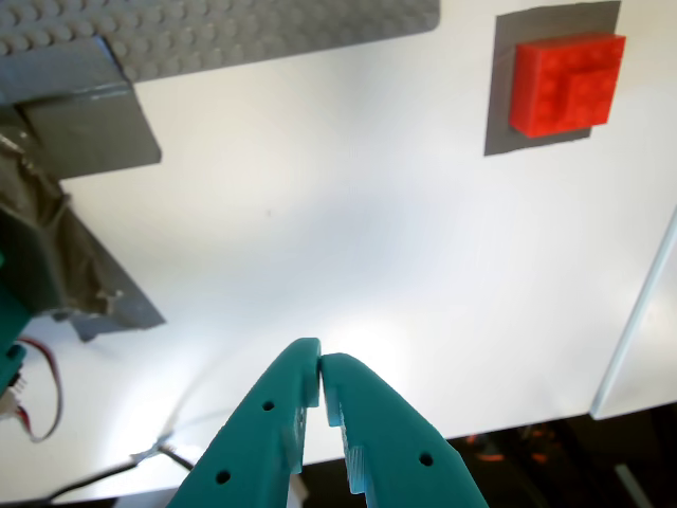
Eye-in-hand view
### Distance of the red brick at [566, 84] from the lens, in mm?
Approx. 123 mm.

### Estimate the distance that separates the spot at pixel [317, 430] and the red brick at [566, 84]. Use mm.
Approx. 283 mm.

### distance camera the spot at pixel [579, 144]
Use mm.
Approx. 161 mm.

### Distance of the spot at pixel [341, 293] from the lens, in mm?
Approx. 198 mm.

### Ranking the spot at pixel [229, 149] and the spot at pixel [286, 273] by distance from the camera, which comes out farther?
The spot at pixel [286, 273].

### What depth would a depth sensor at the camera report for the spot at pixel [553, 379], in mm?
Approx. 262 mm.

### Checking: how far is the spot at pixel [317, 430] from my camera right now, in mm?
Approx. 301 mm.

